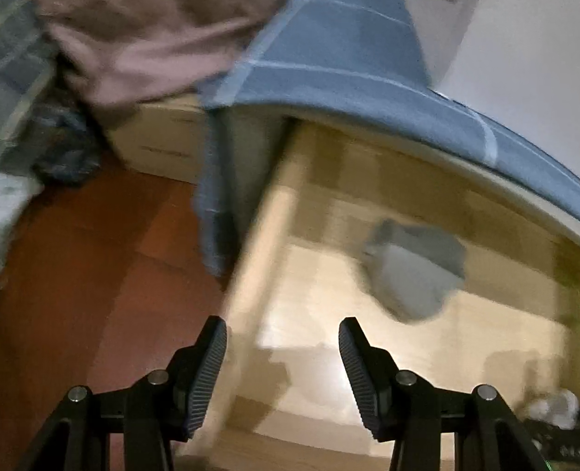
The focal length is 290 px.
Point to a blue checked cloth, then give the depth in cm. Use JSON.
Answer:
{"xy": [356, 66], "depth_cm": 12.8}

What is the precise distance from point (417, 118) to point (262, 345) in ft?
0.586

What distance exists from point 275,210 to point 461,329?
0.663ft

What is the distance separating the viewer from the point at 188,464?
102mm

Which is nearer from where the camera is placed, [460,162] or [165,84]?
[460,162]

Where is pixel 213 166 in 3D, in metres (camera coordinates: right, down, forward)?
(-0.047, -0.043, 0.169)

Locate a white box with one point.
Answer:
(541, 43)

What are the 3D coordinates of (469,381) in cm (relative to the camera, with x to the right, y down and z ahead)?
(16.8, 13.3, 19.9)

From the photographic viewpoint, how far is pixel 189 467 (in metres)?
0.102

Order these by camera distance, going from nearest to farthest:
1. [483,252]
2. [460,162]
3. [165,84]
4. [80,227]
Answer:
[460,162], [483,252], [165,84], [80,227]

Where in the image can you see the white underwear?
(554, 408)

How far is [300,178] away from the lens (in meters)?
0.180

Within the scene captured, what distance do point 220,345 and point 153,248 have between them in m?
0.516

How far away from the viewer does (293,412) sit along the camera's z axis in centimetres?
18.1

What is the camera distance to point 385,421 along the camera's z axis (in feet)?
0.205

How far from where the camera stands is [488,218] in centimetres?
26.8

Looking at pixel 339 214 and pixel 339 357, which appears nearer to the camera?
pixel 339 357

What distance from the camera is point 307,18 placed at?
0.156 m

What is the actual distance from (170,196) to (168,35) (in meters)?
0.356

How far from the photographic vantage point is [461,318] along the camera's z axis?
0.729 ft

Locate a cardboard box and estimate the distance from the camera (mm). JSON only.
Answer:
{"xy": [161, 139], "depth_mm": 482}
